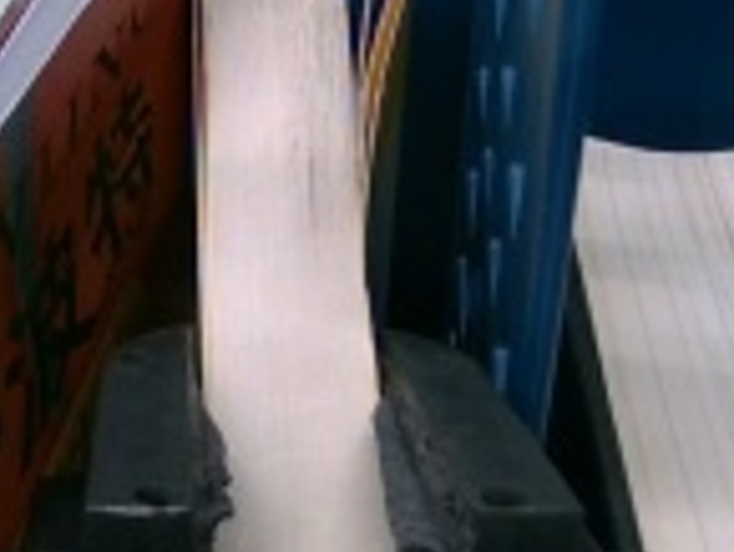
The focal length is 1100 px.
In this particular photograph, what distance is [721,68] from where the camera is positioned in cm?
18.5

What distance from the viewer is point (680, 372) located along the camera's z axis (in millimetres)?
118

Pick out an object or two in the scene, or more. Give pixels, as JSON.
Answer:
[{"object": "thin book", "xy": [280, 200]}, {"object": "red-covered book", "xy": [2, 306]}]

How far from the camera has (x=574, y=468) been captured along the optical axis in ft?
0.369

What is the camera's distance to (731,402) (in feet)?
0.378

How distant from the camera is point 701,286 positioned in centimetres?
12.8

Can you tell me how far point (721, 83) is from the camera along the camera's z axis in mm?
187

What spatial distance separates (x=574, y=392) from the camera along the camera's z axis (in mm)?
116

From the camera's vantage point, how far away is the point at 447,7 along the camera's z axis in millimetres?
178
